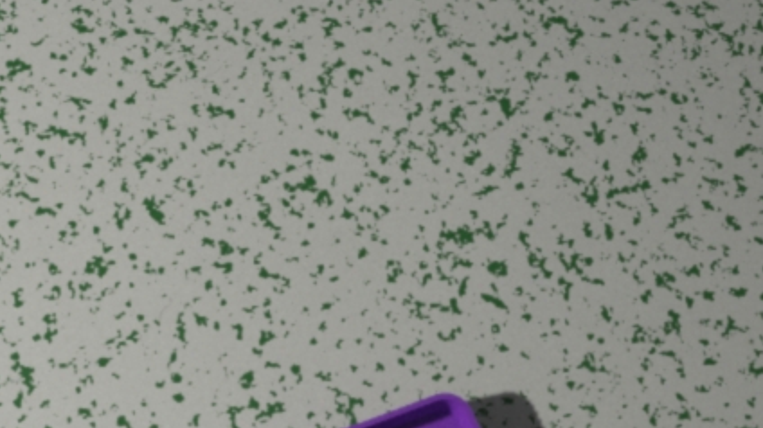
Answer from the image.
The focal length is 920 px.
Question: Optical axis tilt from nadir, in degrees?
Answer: 27

